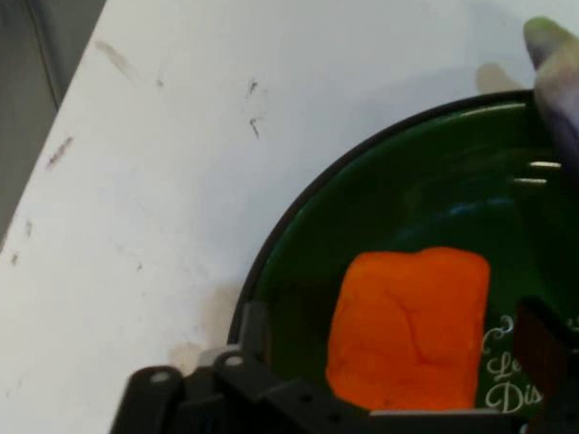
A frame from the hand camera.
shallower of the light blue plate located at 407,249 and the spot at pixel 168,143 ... no light blue plate in this image
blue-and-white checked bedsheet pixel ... not visible
Euclidean the green plate located at 437,198–the spot at pixel 387,182 ... 2.3 centimeters
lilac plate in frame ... no
